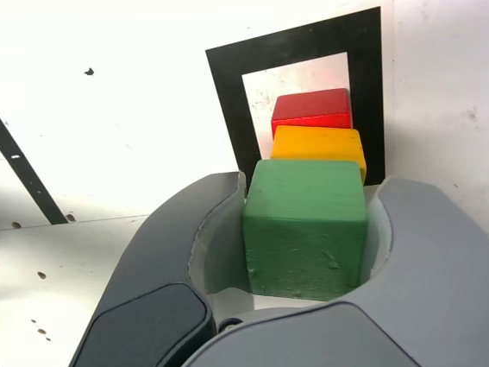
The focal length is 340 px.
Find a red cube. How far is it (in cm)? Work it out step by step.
Location: (317, 109)
Edges: (273, 116), (349, 107)
Size in pixels = sqrt((349 - 273)**2 + (116 - 107)**2) = 77 px
Physical size ~ 3.9 cm
Distance from the camera = focal length * physical size / size in pixels = 340 * 3.9 / 77 = 17.2 cm
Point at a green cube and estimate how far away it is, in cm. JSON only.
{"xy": [304, 224], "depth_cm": 10.4}
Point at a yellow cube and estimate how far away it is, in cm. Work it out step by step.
Location: (296, 142)
Edges: (275, 134), (363, 156)
Size in pixels = sqrt((363 - 275)**2 + (156 - 134)**2) = 91 px
Physical size ~ 4.4 cm
Distance from the camera = focal length * physical size / size in pixels = 340 * 4.4 / 91 = 16.4 cm
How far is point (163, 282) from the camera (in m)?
0.076
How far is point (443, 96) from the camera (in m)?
0.191
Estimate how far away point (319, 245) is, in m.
0.106
